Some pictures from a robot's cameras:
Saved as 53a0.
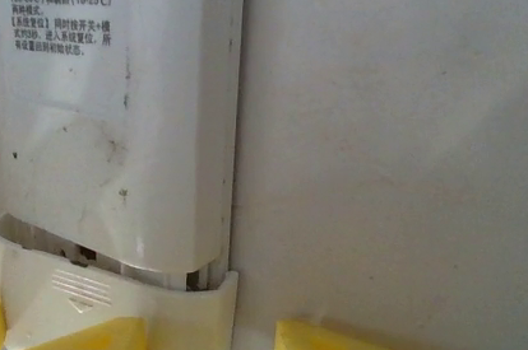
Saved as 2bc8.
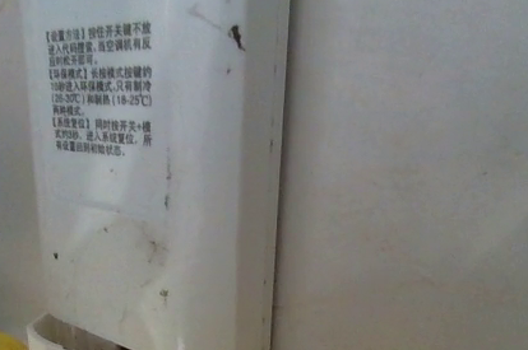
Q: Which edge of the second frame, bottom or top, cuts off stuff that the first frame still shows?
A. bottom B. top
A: A.
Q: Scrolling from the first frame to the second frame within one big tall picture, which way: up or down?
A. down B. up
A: B.
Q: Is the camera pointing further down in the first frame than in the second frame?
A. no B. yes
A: B.
